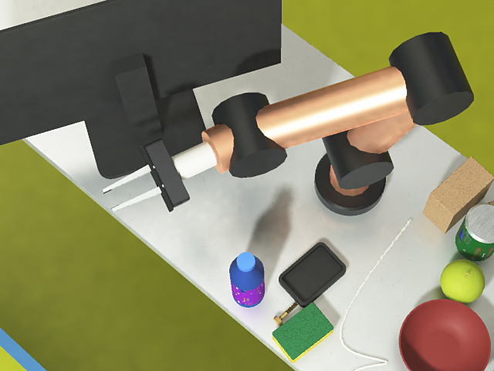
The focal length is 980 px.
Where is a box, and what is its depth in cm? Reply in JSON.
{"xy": [458, 195], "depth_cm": 172.4}
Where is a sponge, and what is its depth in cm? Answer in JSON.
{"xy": [302, 332], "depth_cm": 170.1}
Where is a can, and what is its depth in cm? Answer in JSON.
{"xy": [477, 233], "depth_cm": 168.3}
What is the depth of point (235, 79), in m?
1.932
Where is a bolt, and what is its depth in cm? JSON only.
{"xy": [279, 318], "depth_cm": 172.8}
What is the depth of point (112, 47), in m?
1.595
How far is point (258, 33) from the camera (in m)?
1.700
